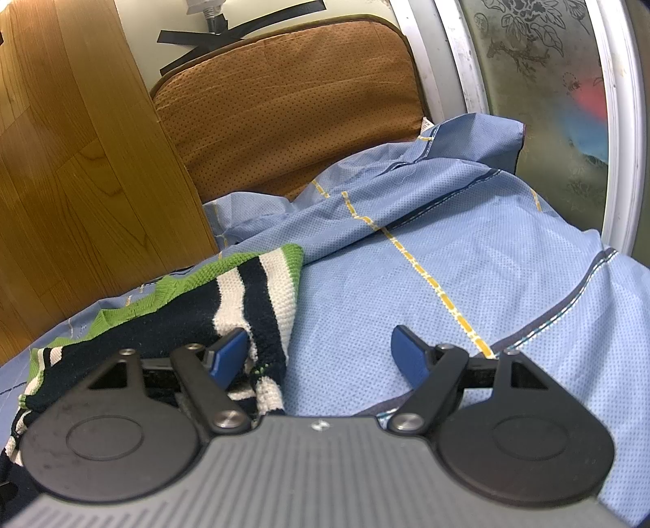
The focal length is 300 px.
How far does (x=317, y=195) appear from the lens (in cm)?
32.6

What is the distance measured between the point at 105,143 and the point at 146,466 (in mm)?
342

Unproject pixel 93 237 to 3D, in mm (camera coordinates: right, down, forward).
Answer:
(-277, -36, 288)

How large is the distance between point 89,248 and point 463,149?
46.0 centimetres

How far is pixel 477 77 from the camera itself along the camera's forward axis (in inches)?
11.70

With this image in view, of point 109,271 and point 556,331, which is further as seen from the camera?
point 109,271

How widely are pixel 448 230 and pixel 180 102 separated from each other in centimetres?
28.2

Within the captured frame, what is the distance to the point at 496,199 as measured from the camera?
0.714 feet

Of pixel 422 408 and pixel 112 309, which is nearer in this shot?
pixel 422 408

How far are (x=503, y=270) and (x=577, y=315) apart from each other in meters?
0.057

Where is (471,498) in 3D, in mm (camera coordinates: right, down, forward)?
(26, 40, 36)

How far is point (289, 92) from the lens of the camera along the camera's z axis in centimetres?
27.8

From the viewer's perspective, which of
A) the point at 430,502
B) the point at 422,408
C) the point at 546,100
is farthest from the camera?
the point at 546,100

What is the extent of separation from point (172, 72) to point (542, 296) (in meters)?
0.372

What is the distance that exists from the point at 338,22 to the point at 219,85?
0.502ft

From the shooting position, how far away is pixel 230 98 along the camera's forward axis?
0.265m

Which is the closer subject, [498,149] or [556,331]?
[556,331]

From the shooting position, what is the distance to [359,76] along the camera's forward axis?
289mm

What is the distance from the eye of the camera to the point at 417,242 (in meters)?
0.217

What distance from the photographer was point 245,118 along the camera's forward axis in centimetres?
27.8

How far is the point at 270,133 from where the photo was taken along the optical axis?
0.291 metres

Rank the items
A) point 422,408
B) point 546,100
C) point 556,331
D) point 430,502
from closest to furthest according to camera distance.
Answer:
point 430,502, point 422,408, point 556,331, point 546,100

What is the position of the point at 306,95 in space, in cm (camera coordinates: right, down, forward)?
(-1.7, -18.2, 28.3)
